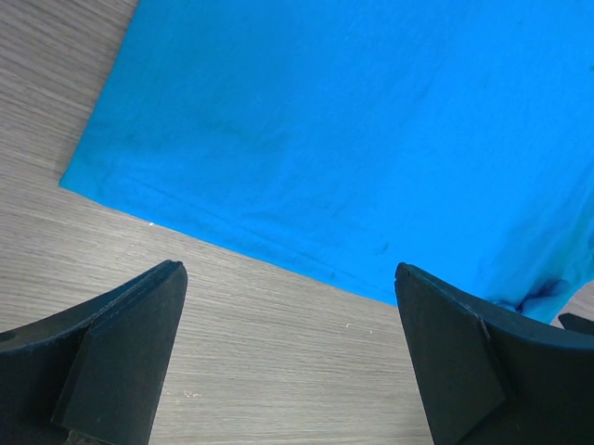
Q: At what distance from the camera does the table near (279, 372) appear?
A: 33.1 cm.
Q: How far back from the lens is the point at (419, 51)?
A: 26.2 cm.
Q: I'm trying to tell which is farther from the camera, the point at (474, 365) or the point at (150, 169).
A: The point at (150, 169).
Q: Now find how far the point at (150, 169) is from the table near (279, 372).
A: 21.5 cm.
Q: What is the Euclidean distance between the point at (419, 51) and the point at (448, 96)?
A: 4.8 cm.
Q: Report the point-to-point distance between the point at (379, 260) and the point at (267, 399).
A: 16.5 cm.
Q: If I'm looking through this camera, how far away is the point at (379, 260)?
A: 32.7 cm.
